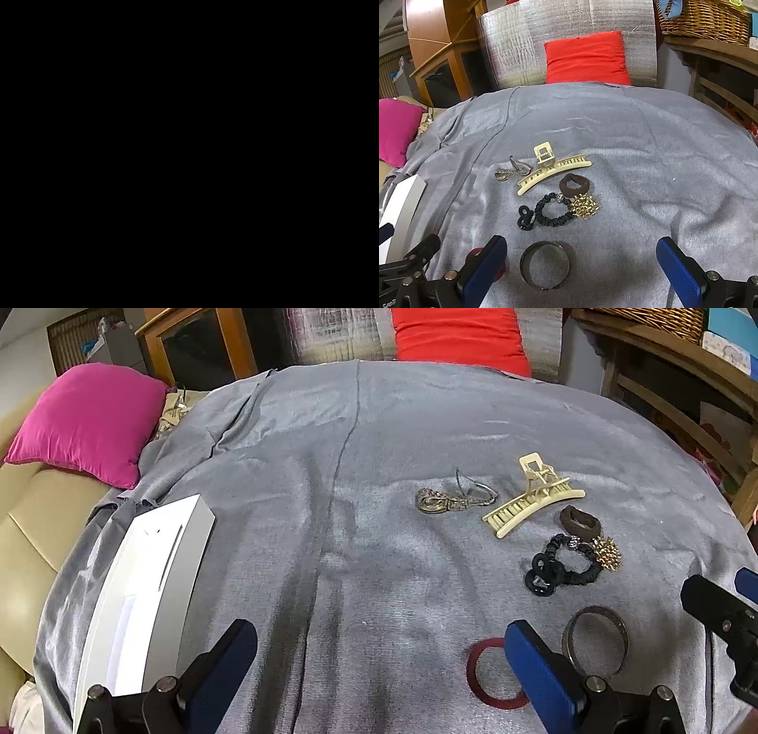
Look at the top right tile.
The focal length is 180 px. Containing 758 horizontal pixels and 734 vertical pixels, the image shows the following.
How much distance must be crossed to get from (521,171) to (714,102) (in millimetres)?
1019

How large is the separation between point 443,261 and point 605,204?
0.273m

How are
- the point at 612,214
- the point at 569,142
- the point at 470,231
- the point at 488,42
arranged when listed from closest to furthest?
1. the point at 612,214
2. the point at 470,231
3. the point at 569,142
4. the point at 488,42

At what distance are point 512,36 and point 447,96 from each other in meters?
0.534

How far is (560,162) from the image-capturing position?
0.992ft

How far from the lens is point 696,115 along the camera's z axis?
410mm

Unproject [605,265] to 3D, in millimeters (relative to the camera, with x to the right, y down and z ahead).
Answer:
(39, 120, 164)

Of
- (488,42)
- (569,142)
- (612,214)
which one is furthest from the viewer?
(488,42)

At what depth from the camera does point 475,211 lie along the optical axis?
27.2 centimetres

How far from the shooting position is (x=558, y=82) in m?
0.809

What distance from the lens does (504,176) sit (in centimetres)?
33.3

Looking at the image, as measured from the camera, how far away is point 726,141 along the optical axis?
30.4 cm

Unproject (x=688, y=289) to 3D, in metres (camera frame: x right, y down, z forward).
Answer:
(0.055, 0.059, 0.051)

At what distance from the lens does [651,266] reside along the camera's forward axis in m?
0.147

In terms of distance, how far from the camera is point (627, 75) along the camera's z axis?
2.554 feet

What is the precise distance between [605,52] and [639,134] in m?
0.616

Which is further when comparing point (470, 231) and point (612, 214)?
point (470, 231)

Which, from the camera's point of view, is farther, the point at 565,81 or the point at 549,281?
the point at 565,81

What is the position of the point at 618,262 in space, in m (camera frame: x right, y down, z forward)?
(0.054, 0.116, 0.163)

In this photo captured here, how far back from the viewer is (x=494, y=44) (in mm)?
898

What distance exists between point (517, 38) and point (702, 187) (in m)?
1.116

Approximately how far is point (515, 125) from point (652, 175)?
435 millimetres

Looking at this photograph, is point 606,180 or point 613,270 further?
point 606,180
